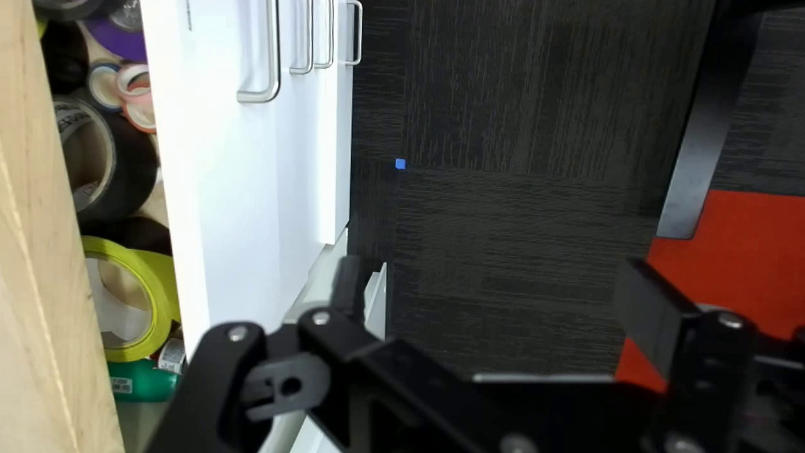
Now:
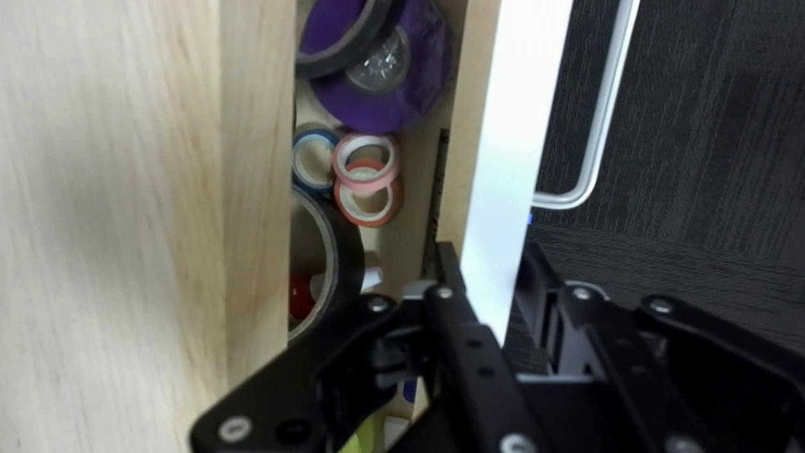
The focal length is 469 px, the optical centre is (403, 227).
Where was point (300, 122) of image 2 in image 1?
[93, 58]
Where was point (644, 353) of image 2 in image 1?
on the gripper
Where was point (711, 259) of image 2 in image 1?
[552, 186]
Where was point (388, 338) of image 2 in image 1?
on the gripper
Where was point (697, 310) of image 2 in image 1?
on the gripper
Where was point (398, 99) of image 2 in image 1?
hidden
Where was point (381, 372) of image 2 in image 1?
on the gripper
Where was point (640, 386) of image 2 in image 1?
on the gripper
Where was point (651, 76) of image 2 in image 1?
[488, 30]
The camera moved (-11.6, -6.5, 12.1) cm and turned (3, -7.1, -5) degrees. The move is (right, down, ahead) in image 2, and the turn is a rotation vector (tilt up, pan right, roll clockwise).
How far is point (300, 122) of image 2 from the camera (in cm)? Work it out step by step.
Match in image 1: (93, 58)
Lens distortion: small
Without the rotation = (93, 58) rotated by (-3, 7.1, 5) degrees = (188, 74)
Disparity in x = 188 - 300 = -112 px
Pixels from centre = 188 - 403 = -215 px
Depth = (focal length * move right - pixels from centre * move ahead) / disparity = (469 * (-11.6) - (-215) * 12.1) / (-112) = (-5440.4 - (-2601.5)) / (-112) = -2838.9 / (-112) = 25.3 cm
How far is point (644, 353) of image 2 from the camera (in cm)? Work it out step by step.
Match in image 1: it moves with the camera, so can't triangulate
Estimated depth ≈ 9.7 cm
